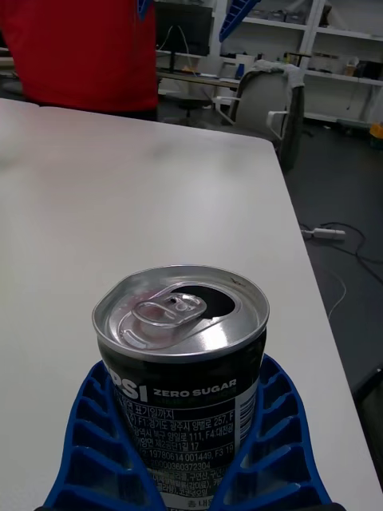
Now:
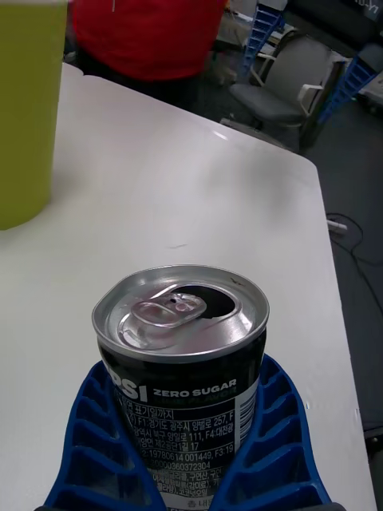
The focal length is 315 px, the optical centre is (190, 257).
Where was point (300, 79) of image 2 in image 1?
[265, 109]
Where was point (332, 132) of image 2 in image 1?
[313, 157]
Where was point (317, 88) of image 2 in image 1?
[282, 113]
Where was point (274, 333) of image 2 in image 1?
[216, 242]
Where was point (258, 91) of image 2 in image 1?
[230, 128]
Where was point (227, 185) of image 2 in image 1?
[173, 155]
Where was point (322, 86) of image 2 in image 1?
[287, 111]
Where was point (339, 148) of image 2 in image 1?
[322, 168]
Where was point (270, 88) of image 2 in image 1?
[241, 124]
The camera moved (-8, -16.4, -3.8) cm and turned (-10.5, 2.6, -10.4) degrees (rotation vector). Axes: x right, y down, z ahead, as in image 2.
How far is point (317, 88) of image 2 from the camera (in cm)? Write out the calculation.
Match in image 1: (282, 113)
Lens distortion: small
With the camera's turn undone = (282, 113) rotated by (10.5, -2.6, 10.4) degrees = (307, 60)
Shift in y = 60 − 88 = -28 px
Pixels from centre = 60 − 257 = -197 px
Depth = (focal length × move down − pixels from centre × move ahead) ÷ shift = (315 × (-16.4) − (-197) × (-3.8)) ÷ (-28) = (-5166 − 748.6) ÷ (-28) = -5914.6 ÷ (-28) = 211.2 cm
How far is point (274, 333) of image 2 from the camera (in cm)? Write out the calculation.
Match in image 1: (216, 242)
Lens distortion: small
With the camera's turn undone = (216, 242) rotated by (10.5, -2.6, 10.4) degrees = (210, 187)
Shift in y = 187 − 333 = -146 px
Pixels from centre = 187 − 257 = -70 px
Depth = (focal length × move down − pixels from centre × move ahead) ÷ shift = (315 × (-16.4) − (-70) × (-3.8)) ÷ (-146) = (-5166 − 266) ÷ (-146) = -5432 ÷ (-146) = 37.2 cm
